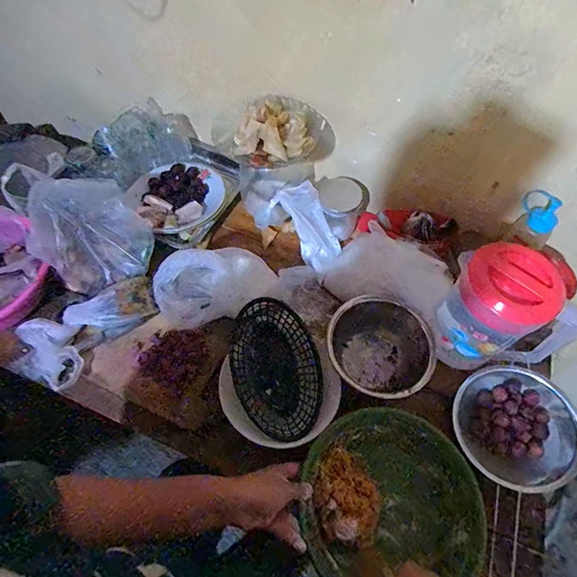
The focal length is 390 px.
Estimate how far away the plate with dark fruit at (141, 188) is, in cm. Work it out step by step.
Edge pixels: (125, 196), (226, 196)
True size ≈ 22.0 cm
Size in the image = 226 - 125 = 101 px
Distance = focal length × true size / size in the image = 390 × 22.0 / 101 = 85.0 cm
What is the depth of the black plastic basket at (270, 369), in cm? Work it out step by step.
Edge pixels: (260, 297), (291, 442)
True size ≈ 23.7 cm
Size in the image = √((291 - 260)² + (442 - 297)²) = 148 px
Distance = focal length × true size / size in the image = 390 × 23.7 / 148 = 62.5 cm
